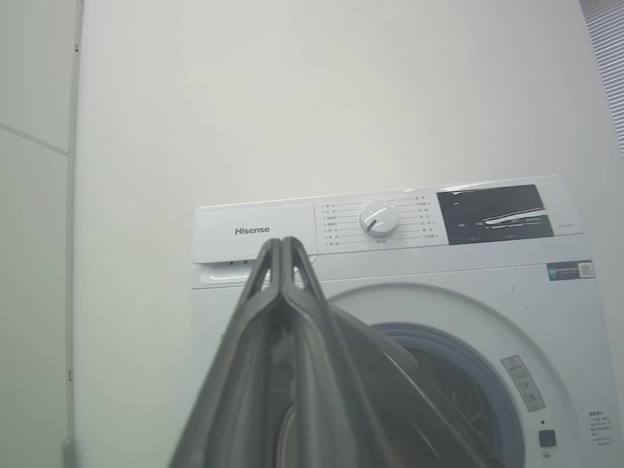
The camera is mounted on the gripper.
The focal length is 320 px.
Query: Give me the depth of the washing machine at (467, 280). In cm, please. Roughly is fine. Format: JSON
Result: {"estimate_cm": 47}
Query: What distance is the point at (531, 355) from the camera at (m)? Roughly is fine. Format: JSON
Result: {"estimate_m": 0.47}
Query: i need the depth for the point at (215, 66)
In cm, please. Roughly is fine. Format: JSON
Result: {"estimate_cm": 118}
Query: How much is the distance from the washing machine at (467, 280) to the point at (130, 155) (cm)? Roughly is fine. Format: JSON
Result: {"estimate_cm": 119}
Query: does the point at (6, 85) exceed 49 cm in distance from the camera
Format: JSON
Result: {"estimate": true}
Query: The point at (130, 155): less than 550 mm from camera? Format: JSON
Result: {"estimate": false}
